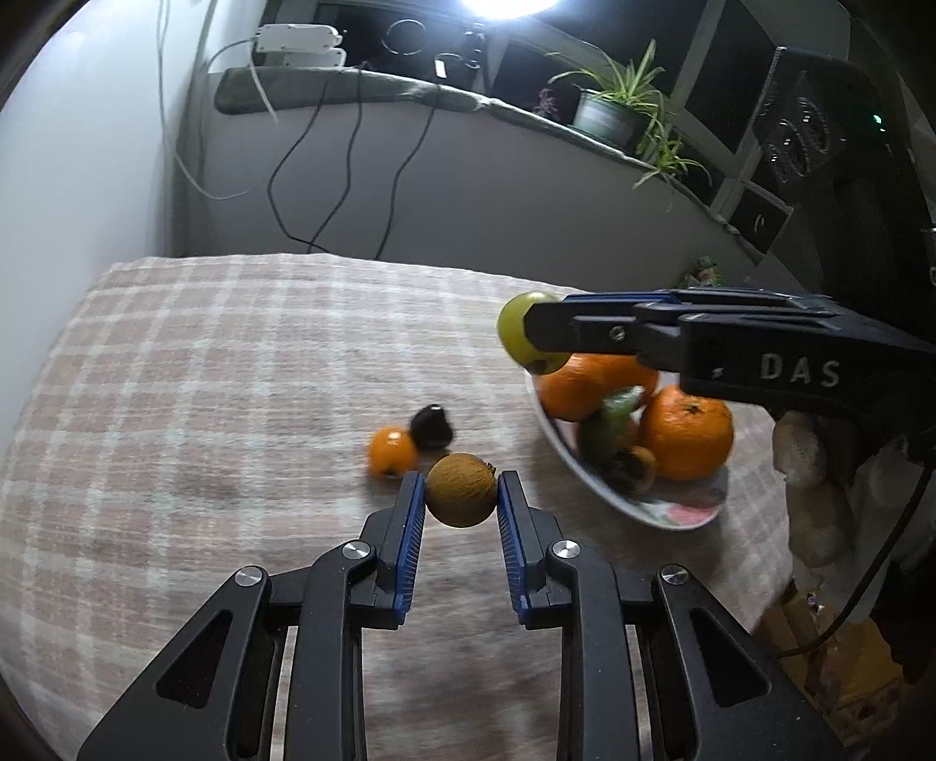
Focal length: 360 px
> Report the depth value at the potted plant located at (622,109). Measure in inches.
About 20.2 in.
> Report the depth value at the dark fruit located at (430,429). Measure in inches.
About 7.5 in.
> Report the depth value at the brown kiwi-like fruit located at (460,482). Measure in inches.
About 4.4 in.
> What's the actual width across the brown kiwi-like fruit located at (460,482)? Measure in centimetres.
About 2.3 cm.
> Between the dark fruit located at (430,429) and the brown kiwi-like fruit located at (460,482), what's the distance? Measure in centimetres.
About 8.1 cm.
